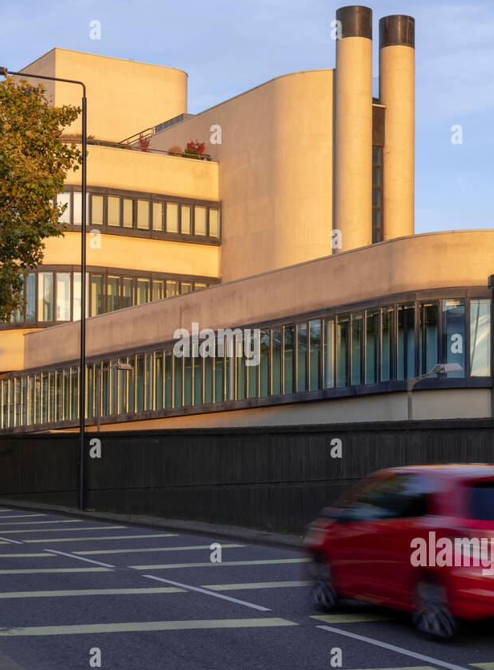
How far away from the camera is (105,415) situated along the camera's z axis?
5936cm

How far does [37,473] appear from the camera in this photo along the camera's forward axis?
40.2 meters

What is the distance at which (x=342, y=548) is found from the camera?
12608 millimetres

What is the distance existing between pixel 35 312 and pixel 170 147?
16508 mm

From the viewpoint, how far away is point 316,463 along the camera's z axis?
24.0m

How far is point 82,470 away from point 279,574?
17274 mm

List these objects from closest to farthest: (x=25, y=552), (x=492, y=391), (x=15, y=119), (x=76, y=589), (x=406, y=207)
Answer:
(x=76, y=589), (x=25, y=552), (x=15, y=119), (x=492, y=391), (x=406, y=207)

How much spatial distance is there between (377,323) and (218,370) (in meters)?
10.7

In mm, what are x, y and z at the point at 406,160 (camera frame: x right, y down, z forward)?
(9117, -9988, 69880)

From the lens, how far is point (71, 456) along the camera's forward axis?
37.2 meters

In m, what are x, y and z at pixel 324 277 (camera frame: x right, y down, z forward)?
(2.86, -2.15, 45.05)

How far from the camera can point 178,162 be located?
73.2 m

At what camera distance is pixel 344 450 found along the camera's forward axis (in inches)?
922

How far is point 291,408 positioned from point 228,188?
30705mm

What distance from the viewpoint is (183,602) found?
14046mm

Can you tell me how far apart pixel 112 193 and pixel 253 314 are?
24469 millimetres

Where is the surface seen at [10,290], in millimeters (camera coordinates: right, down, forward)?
(-5117, -954, 25968)

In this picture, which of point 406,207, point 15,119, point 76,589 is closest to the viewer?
point 76,589

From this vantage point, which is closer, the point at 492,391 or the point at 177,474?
the point at 177,474

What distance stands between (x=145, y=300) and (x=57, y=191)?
43.1 meters

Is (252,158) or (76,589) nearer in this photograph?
(76,589)

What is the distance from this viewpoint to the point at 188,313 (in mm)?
53405

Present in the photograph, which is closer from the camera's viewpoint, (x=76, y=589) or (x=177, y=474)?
(x=76, y=589)
